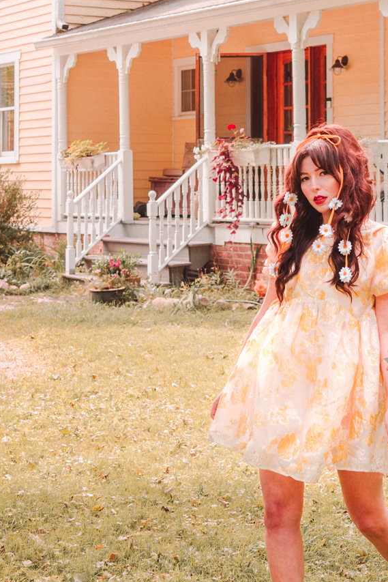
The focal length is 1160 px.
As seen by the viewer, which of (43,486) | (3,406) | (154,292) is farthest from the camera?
(154,292)

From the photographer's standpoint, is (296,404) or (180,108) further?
(180,108)

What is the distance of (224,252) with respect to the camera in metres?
14.8

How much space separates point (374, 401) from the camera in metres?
3.91

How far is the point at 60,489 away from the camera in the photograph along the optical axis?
643cm

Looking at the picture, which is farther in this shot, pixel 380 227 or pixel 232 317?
pixel 232 317

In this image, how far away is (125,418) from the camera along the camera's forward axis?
7979mm

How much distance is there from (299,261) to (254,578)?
1.73 m

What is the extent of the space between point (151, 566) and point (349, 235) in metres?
2.06

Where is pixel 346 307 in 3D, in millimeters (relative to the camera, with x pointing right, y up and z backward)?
(526, -55, -4015)

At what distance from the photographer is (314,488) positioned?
649 cm

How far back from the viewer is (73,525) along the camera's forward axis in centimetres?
586

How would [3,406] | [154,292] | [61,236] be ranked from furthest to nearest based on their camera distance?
[61,236]
[154,292]
[3,406]

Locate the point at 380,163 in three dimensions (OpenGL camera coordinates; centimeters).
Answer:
(198, 134, -1213)

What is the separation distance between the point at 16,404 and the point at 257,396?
4761mm

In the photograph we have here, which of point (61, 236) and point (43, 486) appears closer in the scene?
point (43, 486)

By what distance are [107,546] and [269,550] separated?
5.63 feet

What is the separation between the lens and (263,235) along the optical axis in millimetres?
13760

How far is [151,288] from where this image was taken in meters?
14.3

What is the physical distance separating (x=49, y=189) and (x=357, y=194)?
15512 mm

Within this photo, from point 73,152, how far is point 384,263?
45.0 ft

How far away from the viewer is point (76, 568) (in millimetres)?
5305

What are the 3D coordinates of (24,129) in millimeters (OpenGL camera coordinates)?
(-2928, 2771, -19992)
